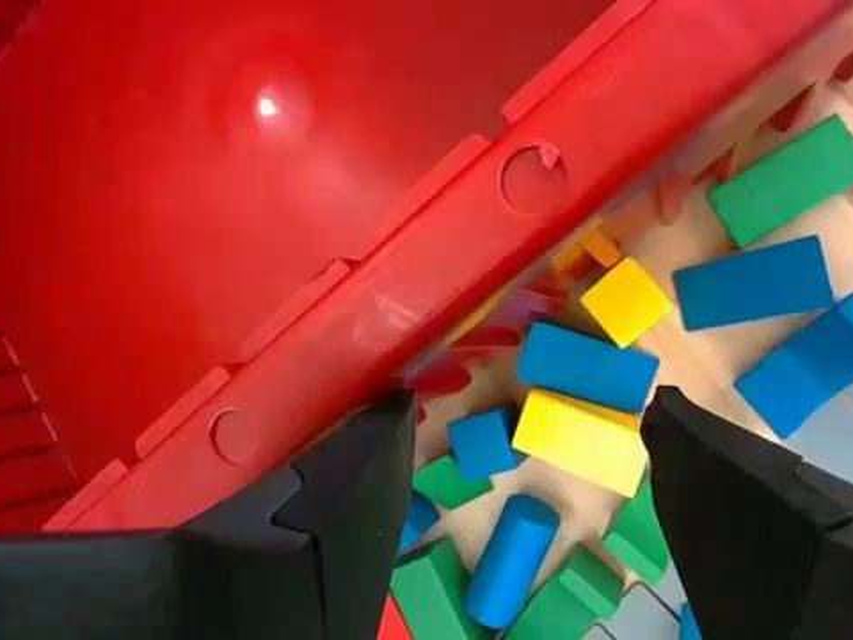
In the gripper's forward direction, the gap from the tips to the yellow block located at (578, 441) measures 0.133 m.
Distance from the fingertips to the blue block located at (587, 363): 0.171 m.
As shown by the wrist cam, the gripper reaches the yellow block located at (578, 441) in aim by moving down.
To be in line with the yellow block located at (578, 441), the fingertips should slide 0.031 m right.
